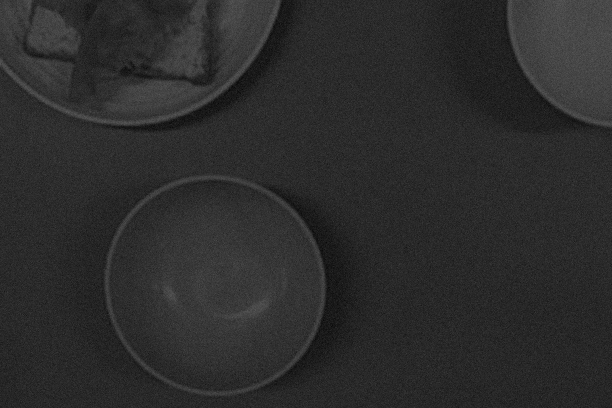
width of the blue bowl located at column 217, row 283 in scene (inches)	5.4
